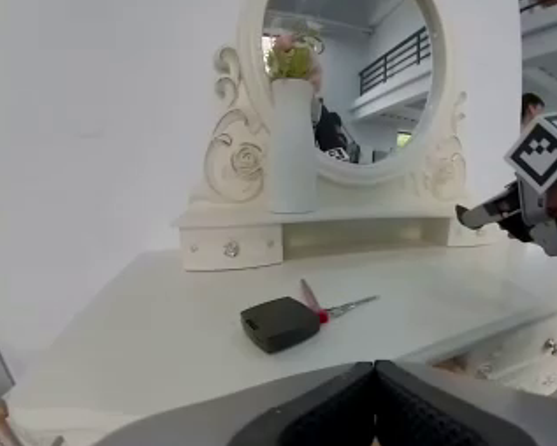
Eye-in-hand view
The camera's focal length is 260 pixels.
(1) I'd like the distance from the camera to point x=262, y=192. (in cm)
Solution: 55.9
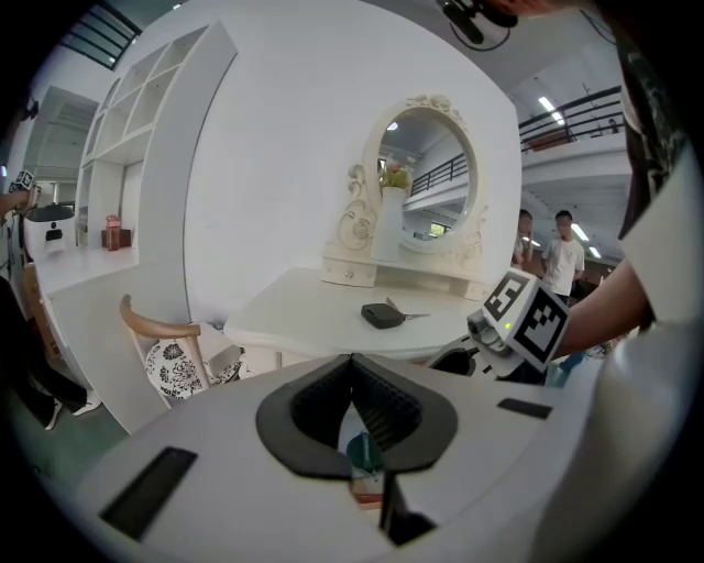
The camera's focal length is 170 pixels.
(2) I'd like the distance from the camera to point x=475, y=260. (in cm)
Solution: 65.3
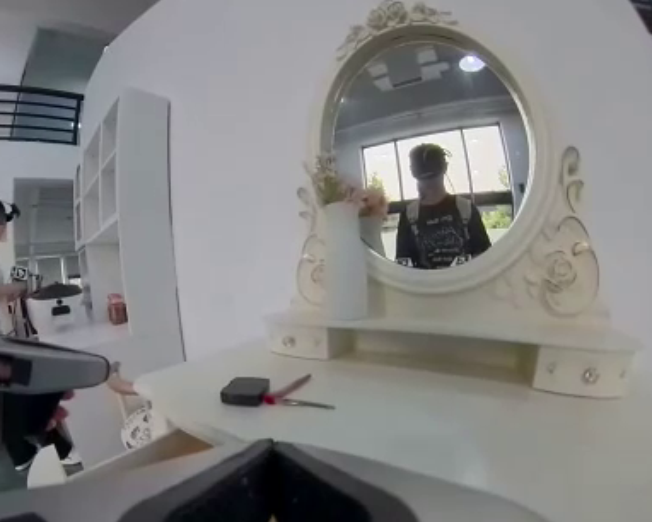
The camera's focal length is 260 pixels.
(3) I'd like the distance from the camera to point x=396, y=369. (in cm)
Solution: 46.8
